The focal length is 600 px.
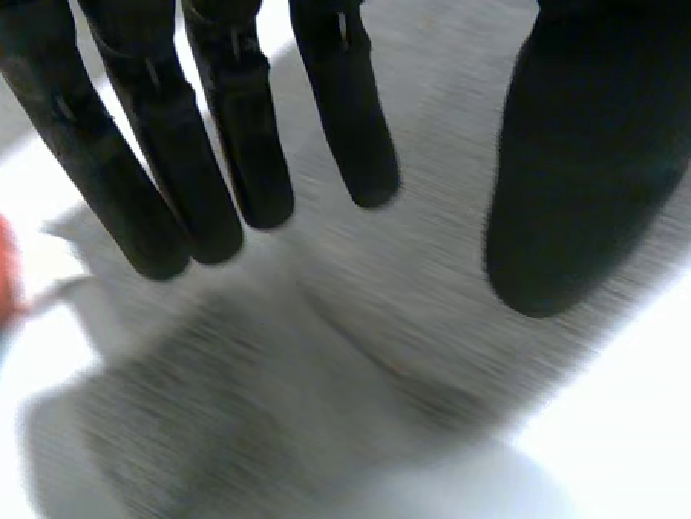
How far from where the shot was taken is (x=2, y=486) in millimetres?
245

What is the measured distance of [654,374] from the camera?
6.85 inches

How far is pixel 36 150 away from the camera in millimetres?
652

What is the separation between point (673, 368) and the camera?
17.5 centimetres

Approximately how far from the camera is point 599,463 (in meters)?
0.162

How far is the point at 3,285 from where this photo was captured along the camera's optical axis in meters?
0.377

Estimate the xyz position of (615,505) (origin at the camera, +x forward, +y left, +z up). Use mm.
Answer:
(153, -70, -64)

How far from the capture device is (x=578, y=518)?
0.159m

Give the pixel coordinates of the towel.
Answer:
(215,438)

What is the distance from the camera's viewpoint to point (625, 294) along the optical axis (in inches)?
7.80
